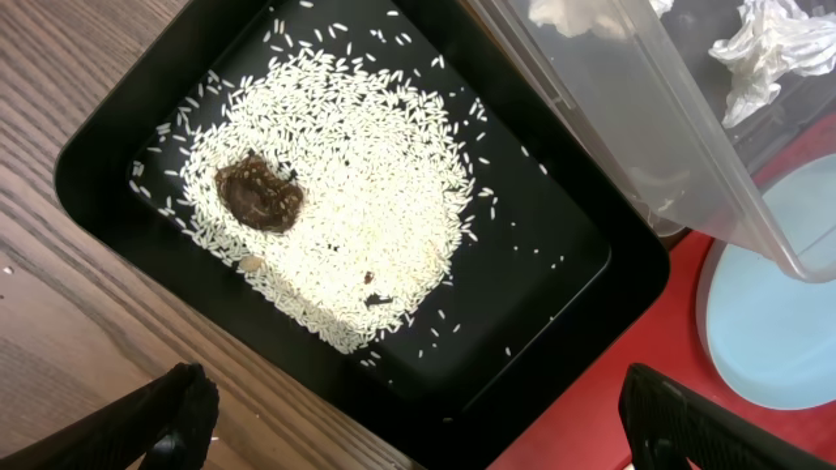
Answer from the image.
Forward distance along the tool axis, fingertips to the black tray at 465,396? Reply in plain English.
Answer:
That'd be 137 mm.
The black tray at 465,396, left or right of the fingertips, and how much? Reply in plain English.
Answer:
That's 31 mm right.
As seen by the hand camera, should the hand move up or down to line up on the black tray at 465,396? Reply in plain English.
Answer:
Should be down.
